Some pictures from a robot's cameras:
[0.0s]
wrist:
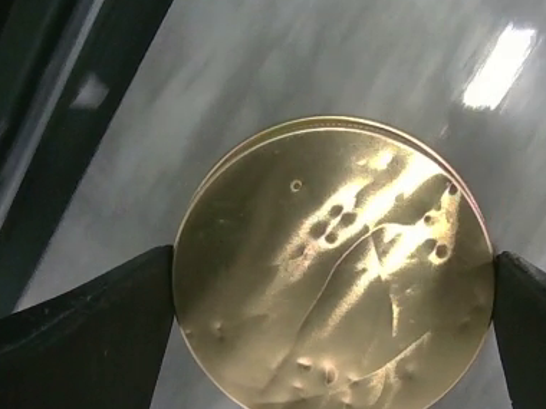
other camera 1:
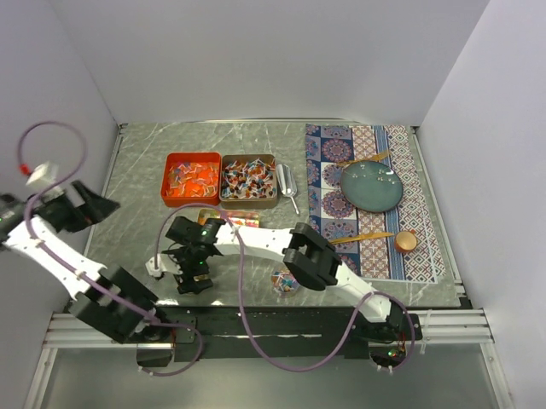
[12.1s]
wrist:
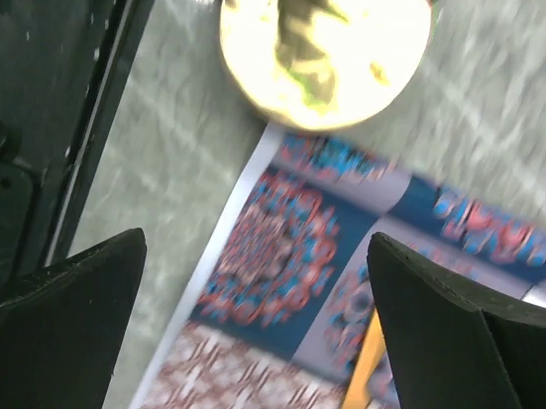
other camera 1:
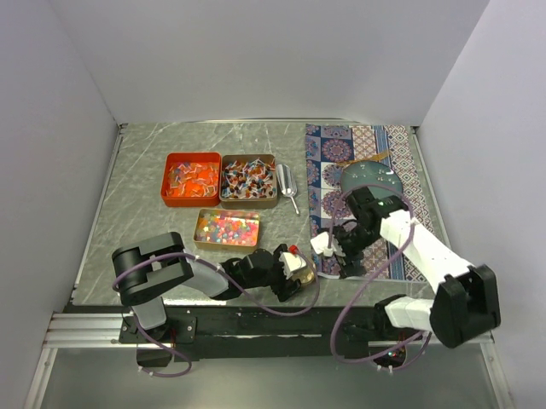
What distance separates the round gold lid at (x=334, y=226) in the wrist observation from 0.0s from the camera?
About 5.3 in.
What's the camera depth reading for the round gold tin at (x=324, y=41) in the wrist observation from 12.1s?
About 5.8 in.
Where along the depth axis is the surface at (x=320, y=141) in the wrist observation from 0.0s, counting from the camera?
About 5.2 in.
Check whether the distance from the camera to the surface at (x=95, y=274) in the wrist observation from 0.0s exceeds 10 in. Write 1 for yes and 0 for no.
0
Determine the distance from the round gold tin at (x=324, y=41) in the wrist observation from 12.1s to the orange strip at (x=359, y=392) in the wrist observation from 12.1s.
About 9.0 in.
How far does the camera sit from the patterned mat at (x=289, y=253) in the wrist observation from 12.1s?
About 9.6 in.
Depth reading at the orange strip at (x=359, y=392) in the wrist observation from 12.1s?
About 10.5 in.
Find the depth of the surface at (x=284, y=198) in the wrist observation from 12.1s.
About 9.2 in.
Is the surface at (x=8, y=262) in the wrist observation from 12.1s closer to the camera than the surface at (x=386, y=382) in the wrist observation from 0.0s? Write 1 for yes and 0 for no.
0
